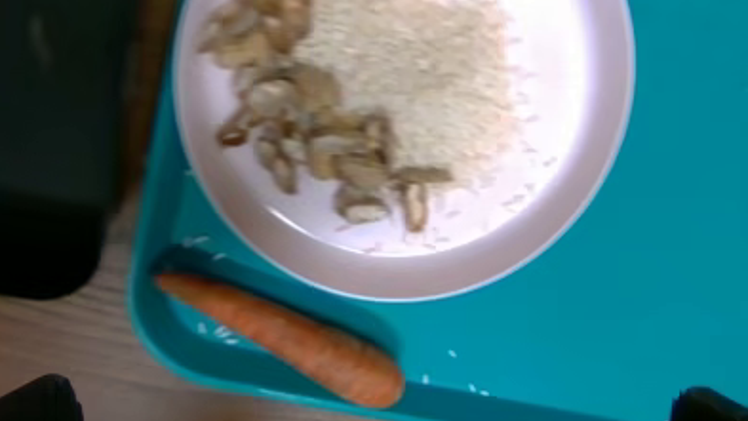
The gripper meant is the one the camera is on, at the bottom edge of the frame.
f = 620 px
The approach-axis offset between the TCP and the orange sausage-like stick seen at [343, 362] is 0.150 m.
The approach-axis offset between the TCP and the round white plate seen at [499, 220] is 0.185 m.
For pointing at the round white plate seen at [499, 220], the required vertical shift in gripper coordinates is down.
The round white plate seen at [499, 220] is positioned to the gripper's right.
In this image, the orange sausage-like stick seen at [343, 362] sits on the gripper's left.
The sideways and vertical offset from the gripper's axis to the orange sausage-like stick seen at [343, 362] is 0.015 m left and 0.123 m down.
